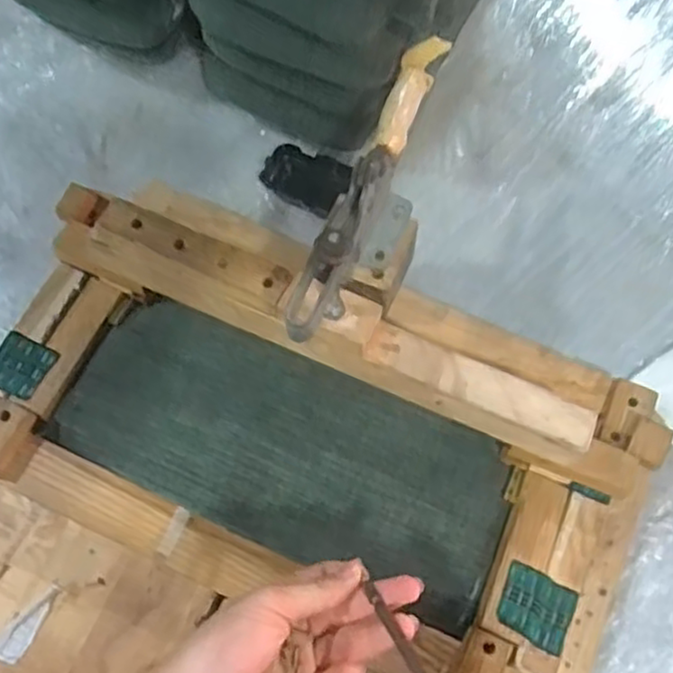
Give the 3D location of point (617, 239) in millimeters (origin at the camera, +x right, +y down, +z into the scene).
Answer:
(272, -94, 696)

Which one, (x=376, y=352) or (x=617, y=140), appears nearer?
(x=376, y=352)

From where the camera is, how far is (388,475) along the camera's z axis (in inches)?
22.00

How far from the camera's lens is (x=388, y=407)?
57.6 centimetres

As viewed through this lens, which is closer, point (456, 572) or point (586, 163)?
point (456, 572)

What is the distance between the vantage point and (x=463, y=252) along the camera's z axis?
69.4 cm

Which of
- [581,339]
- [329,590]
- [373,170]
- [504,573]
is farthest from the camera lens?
[581,339]

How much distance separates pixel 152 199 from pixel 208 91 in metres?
0.163

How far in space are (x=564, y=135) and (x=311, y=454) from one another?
1.398 feet

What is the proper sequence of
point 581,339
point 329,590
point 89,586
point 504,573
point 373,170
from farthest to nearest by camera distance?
1. point 581,339
2. point 89,586
3. point 504,573
4. point 373,170
5. point 329,590

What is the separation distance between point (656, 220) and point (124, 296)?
506 millimetres

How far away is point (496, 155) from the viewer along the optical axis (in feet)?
2.406

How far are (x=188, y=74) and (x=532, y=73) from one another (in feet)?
1.205

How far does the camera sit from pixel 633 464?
546 millimetres

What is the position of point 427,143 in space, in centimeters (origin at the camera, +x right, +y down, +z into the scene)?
(9.3, -19.8, 73.8)

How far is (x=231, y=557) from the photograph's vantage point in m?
0.546

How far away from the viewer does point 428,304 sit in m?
0.611

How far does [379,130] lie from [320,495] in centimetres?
27.5

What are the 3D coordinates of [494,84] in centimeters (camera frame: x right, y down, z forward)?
(16.8, -26.8, 76.4)

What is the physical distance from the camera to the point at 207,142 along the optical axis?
2.460 feet

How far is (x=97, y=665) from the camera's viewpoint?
56.8 cm

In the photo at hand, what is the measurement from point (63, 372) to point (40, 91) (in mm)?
334

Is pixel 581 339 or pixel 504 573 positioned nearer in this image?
pixel 504 573
